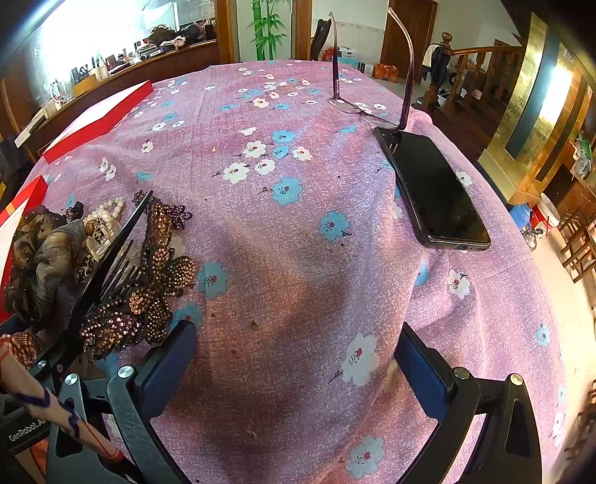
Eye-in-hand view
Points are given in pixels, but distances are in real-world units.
Measured point to point, the point at (332, 376) and the point at (293, 435) are 35 mm apart.
The range from the camera to the point at (363, 394) is 73 mm.
Measured in 3D, the distance from the point at (378, 367) to the point at (244, 231) is 110 mm.
Along the camera's viewing axis, the point at (244, 231) is 144 mm out.
